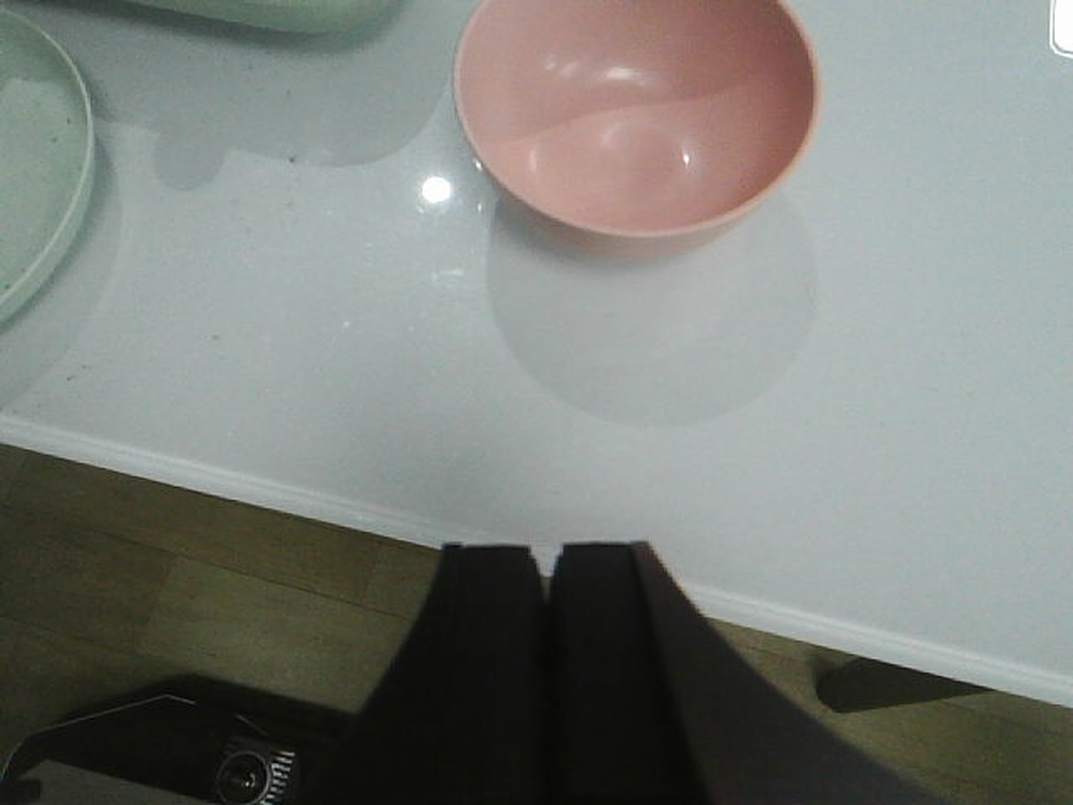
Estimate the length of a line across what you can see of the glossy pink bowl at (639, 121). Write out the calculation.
Actual size: about 12.8 cm
Edge pixels: (461, 123), (813, 123)
Size in pixels = 813 - 461 = 352 px
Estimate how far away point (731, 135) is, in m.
0.335
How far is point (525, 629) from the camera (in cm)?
9.0
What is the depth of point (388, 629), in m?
1.064
